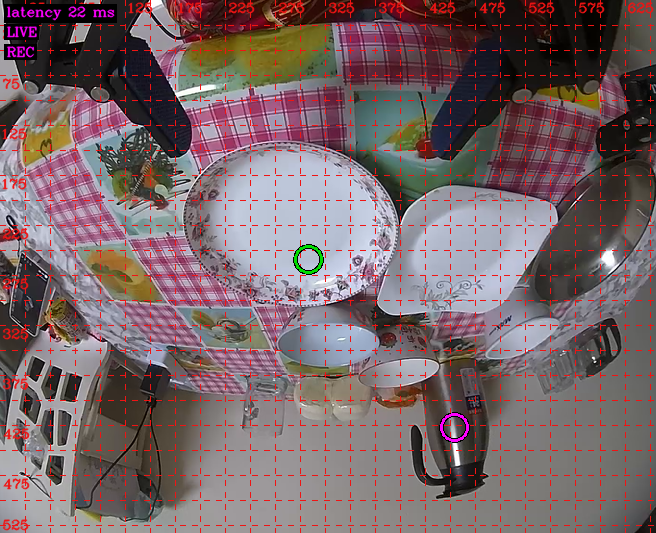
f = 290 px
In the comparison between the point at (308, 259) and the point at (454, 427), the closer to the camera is the point at (308, 259).
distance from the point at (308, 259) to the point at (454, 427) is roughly 0.421 m
